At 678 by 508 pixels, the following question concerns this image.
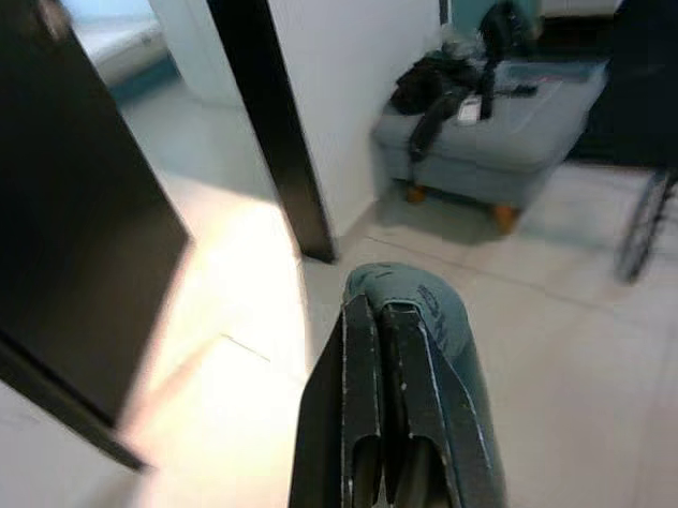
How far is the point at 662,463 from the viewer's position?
2.743 ft

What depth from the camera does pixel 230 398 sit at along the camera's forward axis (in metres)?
1.045

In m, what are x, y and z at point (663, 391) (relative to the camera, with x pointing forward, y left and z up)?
(0.911, -0.690, -0.293)

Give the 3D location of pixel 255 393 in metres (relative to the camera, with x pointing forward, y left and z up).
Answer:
(1.042, 0.199, -0.336)

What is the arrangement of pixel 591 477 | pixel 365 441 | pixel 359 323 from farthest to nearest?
pixel 591 477, pixel 359 323, pixel 365 441

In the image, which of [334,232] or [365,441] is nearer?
[365,441]

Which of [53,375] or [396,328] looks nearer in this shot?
[396,328]

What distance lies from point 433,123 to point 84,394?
102.8 cm

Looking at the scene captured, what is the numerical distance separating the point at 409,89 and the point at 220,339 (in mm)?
837

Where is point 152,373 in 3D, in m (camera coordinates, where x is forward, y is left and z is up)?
(1.120, 0.480, -0.309)

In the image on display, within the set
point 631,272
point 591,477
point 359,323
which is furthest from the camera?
point 631,272

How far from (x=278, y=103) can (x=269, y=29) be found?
16.0 cm

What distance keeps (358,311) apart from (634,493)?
1.015 m

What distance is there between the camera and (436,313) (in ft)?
0.368

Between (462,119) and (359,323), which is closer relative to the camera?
(359,323)

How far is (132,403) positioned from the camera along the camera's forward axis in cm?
105.6

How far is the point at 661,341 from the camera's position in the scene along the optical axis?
978mm

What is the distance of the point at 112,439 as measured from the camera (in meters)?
0.873

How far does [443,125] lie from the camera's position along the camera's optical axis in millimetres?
1121

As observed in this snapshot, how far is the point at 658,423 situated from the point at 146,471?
1.088 metres

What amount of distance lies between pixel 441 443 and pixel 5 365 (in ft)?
3.011

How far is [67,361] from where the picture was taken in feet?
2.911

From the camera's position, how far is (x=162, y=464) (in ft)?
3.153
